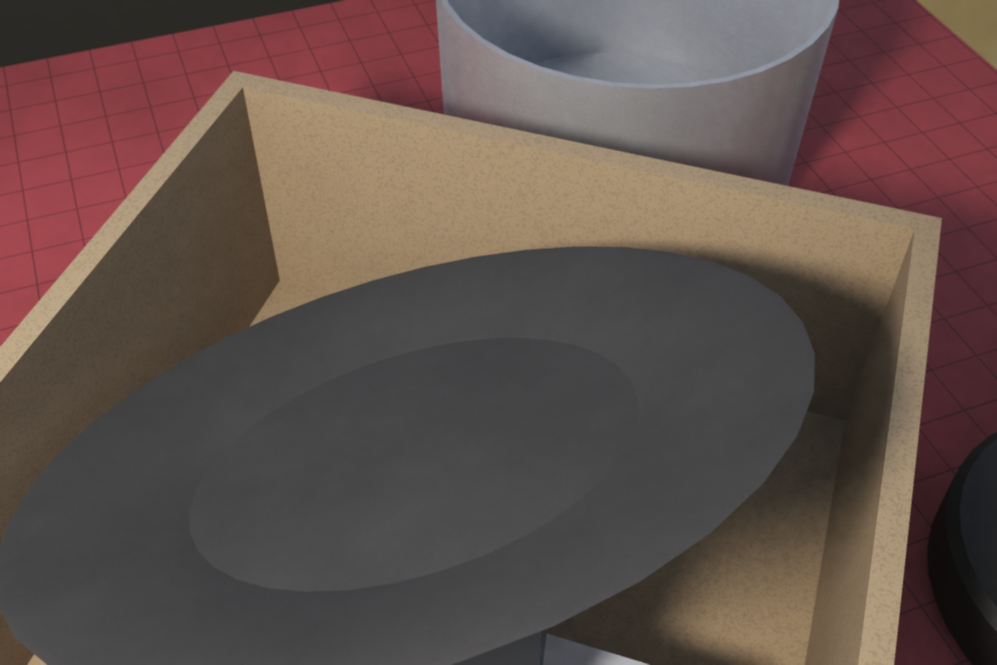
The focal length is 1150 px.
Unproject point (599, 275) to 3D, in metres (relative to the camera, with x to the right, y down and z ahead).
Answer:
(0.037, -0.021, 0.425)

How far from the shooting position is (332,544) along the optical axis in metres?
0.319

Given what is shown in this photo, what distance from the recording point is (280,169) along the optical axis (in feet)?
1.712

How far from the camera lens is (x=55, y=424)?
41.8 cm

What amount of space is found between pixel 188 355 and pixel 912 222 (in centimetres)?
30.5

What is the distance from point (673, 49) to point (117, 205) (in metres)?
0.340

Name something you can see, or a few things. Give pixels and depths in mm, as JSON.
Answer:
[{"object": "plate", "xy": [412, 466], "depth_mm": 348}]

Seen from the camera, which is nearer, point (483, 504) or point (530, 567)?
point (530, 567)

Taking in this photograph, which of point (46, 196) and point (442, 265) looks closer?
point (442, 265)

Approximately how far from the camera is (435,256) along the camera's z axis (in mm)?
530

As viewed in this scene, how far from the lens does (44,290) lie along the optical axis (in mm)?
578

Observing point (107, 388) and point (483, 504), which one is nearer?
point (483, 504)

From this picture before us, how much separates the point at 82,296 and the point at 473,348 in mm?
142

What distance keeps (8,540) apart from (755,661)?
0.889 feet

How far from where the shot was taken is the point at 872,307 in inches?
18.42

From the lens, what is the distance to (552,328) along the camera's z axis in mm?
410

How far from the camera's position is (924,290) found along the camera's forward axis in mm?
411

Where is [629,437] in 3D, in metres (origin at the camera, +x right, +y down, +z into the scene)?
(0.038, 0.030, 0.333)
